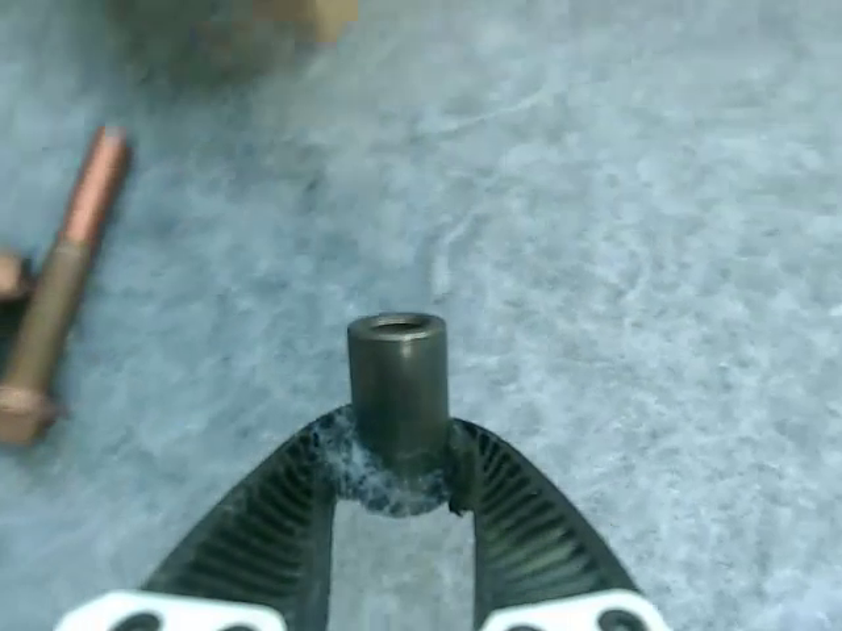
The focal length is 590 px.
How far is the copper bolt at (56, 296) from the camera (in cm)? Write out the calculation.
Physical size ~ 7.6 cm
Endpoints: (15, 442), (105, 129)
Size in pixels = sqrt((105 - 15)**2 + (442 - 129)**2) = 326 px
Depth = focal length * physical size / size in pixels = 590 * 7.6 / 326 = 13.8 cm
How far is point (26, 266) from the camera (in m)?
0.14
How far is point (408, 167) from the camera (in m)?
0.15
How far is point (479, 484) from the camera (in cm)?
10.2
